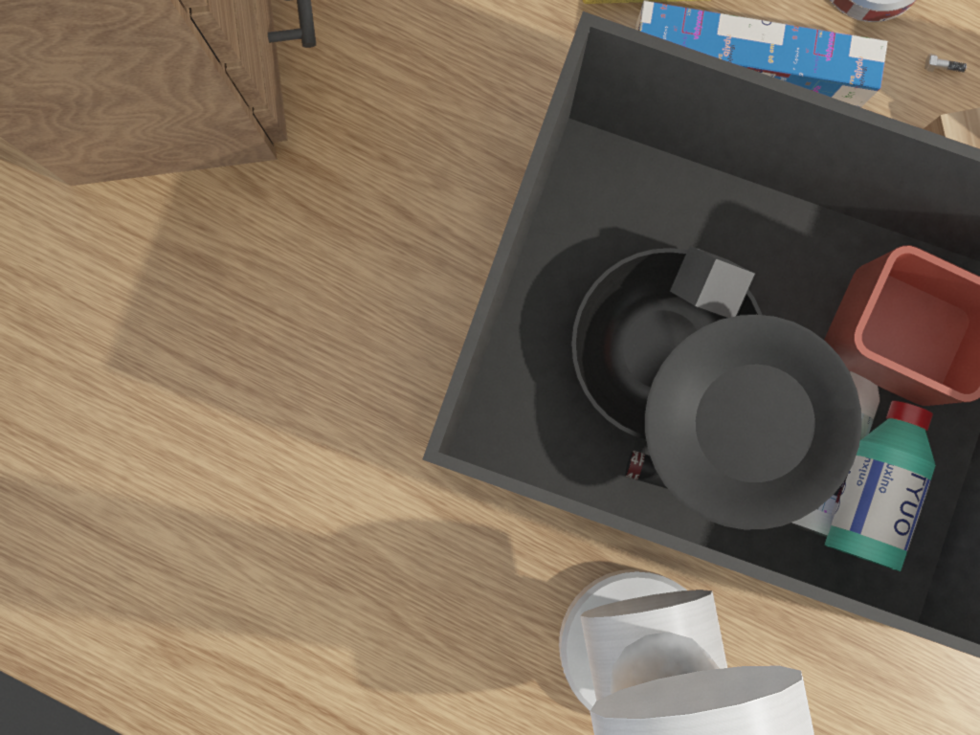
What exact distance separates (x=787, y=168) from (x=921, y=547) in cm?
31.2

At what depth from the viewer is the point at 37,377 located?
1038 millimetres

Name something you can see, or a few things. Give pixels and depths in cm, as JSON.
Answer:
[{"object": "bin", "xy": [912, 327], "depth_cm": 99.2}, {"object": "plate", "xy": [753, 422], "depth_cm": 93.9}]

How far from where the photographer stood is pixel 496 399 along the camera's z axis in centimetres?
103.4

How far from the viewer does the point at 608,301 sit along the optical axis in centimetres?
102.1

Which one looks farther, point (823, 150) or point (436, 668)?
point (436, 668)

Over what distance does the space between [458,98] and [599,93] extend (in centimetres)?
14.1

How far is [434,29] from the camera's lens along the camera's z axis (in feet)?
3.48

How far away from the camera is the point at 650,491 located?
1029 millimetres

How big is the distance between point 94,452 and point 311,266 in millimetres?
223

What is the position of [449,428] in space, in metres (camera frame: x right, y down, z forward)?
(-0.026, 0.039, 0.855)

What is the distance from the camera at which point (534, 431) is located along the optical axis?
1.03m

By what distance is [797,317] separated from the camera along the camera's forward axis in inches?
40.95

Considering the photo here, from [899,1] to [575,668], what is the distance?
56.9cm

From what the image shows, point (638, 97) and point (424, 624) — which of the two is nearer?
point (638, 97)

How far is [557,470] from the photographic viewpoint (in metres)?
1.03

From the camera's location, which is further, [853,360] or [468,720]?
[468,720]

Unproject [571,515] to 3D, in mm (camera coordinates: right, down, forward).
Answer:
(64, 115, 1030)
